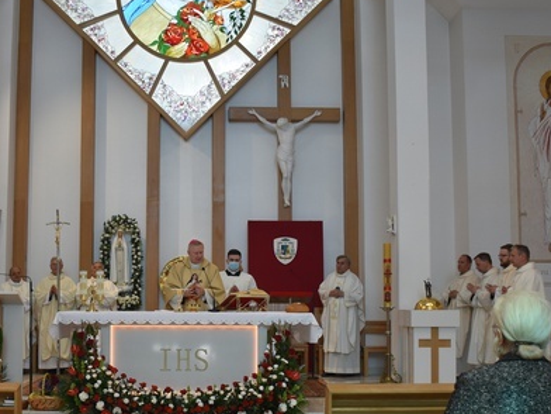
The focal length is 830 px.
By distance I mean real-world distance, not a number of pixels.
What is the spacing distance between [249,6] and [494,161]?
4.07 meters

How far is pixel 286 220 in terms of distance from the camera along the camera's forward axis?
11.8m

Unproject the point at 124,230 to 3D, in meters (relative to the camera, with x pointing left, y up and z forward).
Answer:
(2.10, -0.32, 11.43)

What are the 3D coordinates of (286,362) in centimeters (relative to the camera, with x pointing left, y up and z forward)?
(-9, -137, 730)

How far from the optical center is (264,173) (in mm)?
12026

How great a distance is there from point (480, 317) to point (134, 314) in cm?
514

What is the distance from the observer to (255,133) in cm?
1208

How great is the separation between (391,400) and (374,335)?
19.8 feet

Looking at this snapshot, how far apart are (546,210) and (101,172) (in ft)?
20.0

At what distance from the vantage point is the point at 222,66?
12.1 meters

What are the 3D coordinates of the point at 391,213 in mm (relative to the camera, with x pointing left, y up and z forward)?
(-1362, -80, 10052)

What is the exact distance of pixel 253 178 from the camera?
39.4 feet

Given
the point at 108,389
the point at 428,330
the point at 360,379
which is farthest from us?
the point at 360,379

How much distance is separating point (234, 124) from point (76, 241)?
111 inches

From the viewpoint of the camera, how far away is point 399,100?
32.9 feet

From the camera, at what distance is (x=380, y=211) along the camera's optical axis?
1160cm

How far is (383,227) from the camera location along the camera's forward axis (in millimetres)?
11594

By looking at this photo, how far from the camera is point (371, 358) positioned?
37.6 feet

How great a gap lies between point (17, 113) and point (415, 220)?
5791mm

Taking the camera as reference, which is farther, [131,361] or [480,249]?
[480,249]

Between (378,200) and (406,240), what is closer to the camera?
(406,240)

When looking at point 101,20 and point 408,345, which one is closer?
point 408,345

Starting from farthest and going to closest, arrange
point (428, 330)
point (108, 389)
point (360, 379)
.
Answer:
point (360, 379), point (428, 330), point (108, 389)
